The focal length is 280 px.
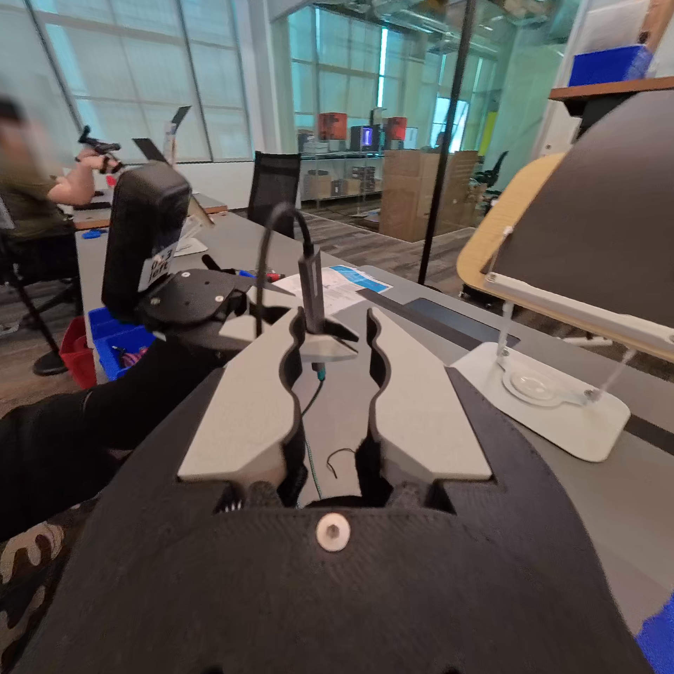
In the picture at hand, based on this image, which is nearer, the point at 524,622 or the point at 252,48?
the point at 524,622

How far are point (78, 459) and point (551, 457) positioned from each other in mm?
510

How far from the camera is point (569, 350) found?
55.2 cm

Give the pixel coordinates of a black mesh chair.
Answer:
(273, 190)

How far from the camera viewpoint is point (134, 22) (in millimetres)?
3410

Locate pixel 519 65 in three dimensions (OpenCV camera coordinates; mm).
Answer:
(2267, -3371, 3516)

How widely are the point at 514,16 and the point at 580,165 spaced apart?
16.223ft

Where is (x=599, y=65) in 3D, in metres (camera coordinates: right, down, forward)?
(1.033, -1.067, 1.113)

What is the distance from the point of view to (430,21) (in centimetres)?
443.5

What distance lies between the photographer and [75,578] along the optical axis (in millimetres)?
47

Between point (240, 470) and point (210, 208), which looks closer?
point (240, 470)

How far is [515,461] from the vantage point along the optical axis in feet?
0.215

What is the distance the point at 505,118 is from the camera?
3.835 m

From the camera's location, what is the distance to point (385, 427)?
0.073m

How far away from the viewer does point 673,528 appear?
29.6cm

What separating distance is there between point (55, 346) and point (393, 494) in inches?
84.18

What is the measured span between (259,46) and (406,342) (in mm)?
5867

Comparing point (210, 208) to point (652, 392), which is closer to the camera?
point (652, 392)
